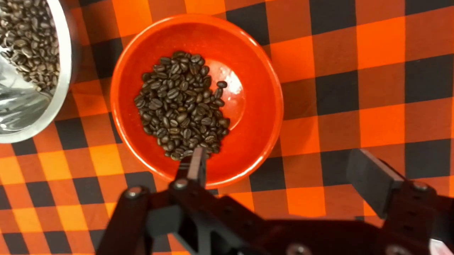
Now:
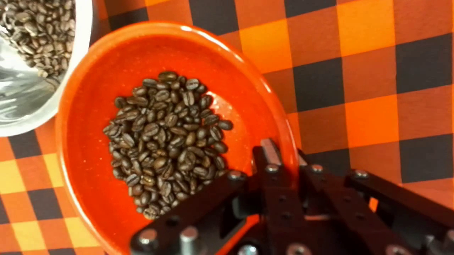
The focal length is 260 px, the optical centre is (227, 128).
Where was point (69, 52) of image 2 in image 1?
[58, 71]
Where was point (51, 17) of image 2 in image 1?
[43, 43]
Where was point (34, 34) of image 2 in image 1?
[30, 56]
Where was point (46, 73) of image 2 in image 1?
[39, 88]
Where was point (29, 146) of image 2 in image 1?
[27, 145]
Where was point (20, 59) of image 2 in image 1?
[19, 76]
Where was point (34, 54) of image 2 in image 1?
[29, 71]
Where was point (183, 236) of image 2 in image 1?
moved
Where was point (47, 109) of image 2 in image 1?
[40, 122]
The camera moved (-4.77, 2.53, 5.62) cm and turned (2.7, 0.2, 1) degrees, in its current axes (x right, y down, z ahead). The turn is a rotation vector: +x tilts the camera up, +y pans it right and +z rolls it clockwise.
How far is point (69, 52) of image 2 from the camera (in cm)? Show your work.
In image 1: (58, 71)
Lens distortion: small
With the camera's turn undone = (58, 71) rotated by (-2.7, -0.2, -1) degrees = (57, 87)
Parallax in y = 87 - 52 = 35 px
Pixels from centre = 87 - 128 = -41 px
Depth = (focal length * move down - pixels from centre * move ahead) / parallax = (260 * 2.53 - (-41) * 5.62) / 35 = (657.8 - (-230.42)) / 35 = 888.22 / 35 = 25.4 cm
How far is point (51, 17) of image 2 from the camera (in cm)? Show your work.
In image 1: (43, 43)
Lens distortion: small
With the camera's turn undone = (43, 43) rotated by (-2.7, -0.2, -1) degrees = (43, 59)
Parallax in y = 59 - 17 = 42 px
Pixels from centre = 59 - 128 = -69 px
Depth = (focal length * move down - pixels from centre * move ahead) / parallax = (260 * 2.53 - (-69) * 5.62) / 42 = (657.8 - (-387.78)) / 42 = 1045.58 / 42 = 24.9 cm
